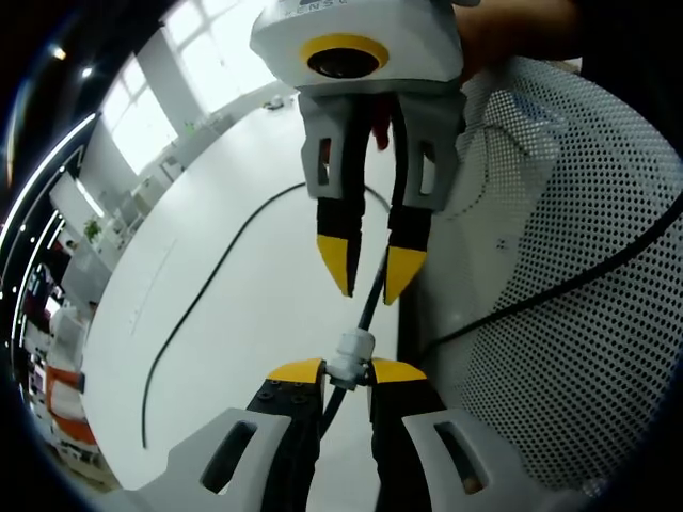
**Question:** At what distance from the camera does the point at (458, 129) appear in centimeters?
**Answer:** Around 8.2 centimeters

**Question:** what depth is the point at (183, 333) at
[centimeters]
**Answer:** Around 28.8 centimeters

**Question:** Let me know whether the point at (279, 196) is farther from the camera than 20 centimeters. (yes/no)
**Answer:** Yes

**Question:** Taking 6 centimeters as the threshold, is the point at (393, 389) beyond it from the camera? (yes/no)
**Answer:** Yes

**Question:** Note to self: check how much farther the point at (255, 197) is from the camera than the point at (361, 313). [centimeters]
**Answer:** Around 21.9 centimeters

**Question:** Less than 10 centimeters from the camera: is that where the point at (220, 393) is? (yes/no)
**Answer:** No

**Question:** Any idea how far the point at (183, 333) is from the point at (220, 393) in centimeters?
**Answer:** Around 14.0 centimeters

